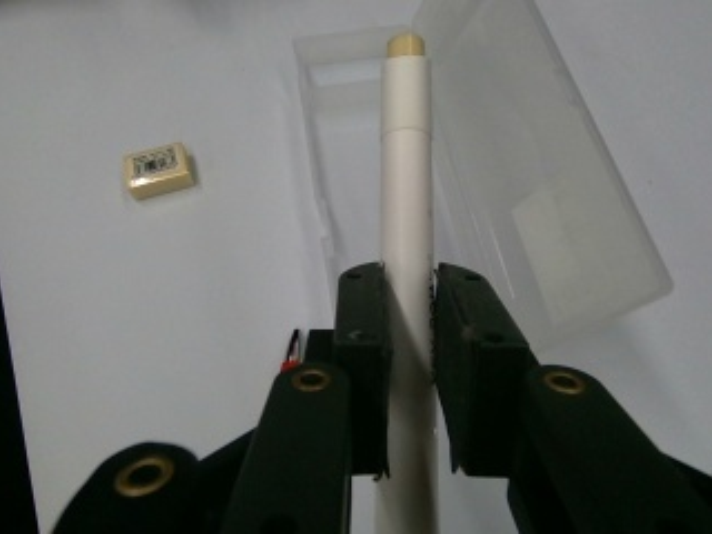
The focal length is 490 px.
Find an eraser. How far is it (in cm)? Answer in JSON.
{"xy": [154, 170], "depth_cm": 25.4}
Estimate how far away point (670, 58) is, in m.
0.300
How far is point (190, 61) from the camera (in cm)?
30.7
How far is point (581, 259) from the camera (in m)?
0.176
